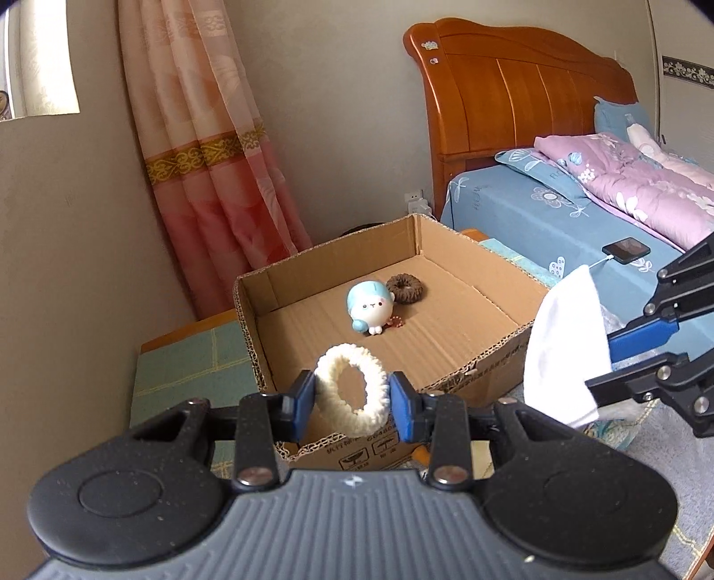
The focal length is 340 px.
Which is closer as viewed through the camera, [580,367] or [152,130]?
[580,367]

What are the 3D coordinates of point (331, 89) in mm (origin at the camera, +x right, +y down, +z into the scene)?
(-76, -732, 997)

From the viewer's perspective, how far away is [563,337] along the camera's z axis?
123 millimetres

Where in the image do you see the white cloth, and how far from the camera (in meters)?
[565,348], 0.121 meters

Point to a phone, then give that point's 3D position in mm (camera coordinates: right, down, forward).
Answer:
(626, 249), at (648, -118, 585)

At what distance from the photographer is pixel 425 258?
0.443 metres

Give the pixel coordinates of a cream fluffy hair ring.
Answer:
(351, 395)

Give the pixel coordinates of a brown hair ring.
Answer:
(405, 289)

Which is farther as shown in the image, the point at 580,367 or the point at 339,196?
the point at 339,196

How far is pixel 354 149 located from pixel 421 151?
286mm

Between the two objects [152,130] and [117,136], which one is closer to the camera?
[117,136]

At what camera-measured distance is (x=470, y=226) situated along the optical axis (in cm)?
106.4

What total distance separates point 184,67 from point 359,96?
69.0 centimetres

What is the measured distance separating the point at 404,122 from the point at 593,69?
1.227m

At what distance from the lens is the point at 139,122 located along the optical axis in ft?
1.786

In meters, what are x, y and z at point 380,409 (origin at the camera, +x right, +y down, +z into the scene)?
(0.012, 0.049, 0.141)

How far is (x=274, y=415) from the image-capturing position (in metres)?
0.100

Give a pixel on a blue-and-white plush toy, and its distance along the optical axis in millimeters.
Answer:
(371, 308), 317 millimeters

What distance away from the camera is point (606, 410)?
0.358 feet

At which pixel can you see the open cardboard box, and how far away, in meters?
[491, 357], 0.211 meters

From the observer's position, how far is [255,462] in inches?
2.48

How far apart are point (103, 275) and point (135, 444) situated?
1.362 ft

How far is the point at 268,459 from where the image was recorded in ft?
0.210
